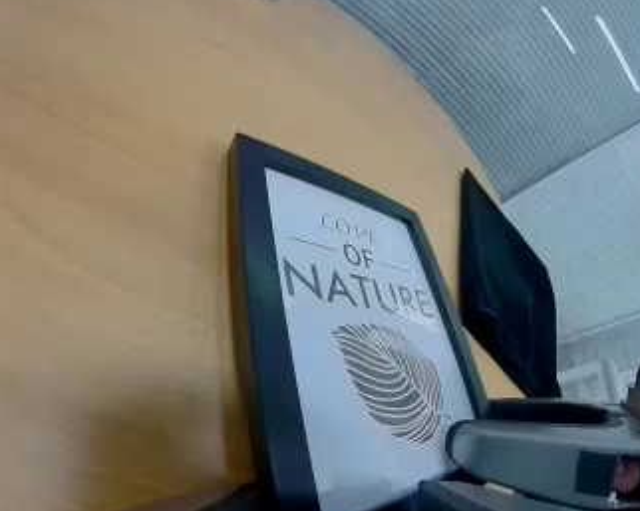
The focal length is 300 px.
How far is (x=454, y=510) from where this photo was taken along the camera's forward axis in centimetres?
5.5

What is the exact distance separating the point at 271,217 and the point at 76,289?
0.09 meters

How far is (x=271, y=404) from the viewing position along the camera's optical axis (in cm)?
9.6

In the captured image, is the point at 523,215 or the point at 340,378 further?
the point at 523,215

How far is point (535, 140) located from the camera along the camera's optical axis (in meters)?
0.96

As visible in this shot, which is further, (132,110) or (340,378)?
(132,110)

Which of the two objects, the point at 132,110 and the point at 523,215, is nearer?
the point at 132,110

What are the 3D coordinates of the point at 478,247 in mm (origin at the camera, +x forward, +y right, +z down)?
(315, 174, -15)

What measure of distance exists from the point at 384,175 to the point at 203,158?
17.3 centimetres

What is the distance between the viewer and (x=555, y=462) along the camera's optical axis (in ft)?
0.27

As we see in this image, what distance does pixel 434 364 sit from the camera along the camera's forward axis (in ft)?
0.51

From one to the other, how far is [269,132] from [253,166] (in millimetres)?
66

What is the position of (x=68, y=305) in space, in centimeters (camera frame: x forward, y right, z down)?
(9.1, -9.0, 1.2)

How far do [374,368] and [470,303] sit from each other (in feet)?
0.51

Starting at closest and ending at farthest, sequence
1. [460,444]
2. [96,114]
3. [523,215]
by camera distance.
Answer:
[460,444] → [96,114] → [523,215]

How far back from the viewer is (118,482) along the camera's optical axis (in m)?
0.07

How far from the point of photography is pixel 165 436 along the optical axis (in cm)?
8.5

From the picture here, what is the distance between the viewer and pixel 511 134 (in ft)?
3.23

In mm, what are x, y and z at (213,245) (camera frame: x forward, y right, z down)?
(140, -49, -6)

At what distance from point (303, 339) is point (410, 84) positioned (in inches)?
26.39

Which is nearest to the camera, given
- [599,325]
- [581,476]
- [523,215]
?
[581,476]

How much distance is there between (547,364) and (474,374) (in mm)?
240

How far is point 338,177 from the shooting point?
0.20 meters
